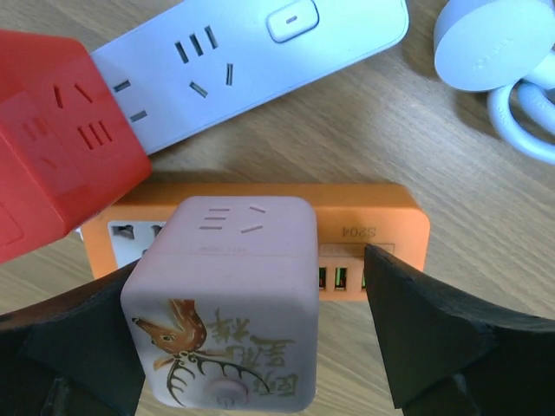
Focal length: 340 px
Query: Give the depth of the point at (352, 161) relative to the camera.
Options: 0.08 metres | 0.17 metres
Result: 0.17 metres
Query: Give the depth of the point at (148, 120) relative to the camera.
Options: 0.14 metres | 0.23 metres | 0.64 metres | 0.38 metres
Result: 0.14 metres
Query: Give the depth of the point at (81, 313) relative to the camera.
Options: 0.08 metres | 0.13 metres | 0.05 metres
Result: 0.08 metres
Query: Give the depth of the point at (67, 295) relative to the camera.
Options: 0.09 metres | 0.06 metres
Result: 0.09 metres
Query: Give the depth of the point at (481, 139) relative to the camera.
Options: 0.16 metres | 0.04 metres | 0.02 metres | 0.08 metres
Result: 0.16 metres
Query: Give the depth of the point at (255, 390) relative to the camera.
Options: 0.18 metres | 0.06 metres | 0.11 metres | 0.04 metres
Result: 0.11 metres
